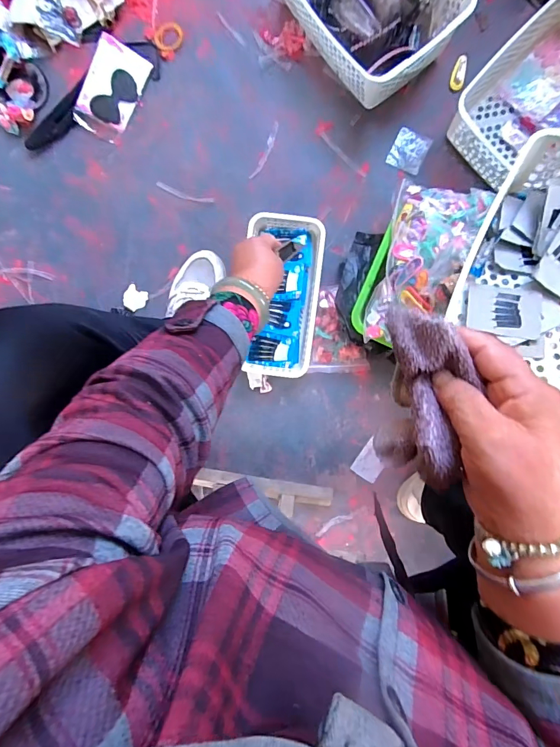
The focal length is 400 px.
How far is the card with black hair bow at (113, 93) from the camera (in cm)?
69.0
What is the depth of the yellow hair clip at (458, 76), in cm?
67.9
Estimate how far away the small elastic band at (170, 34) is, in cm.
68.8
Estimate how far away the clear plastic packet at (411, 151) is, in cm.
69.1
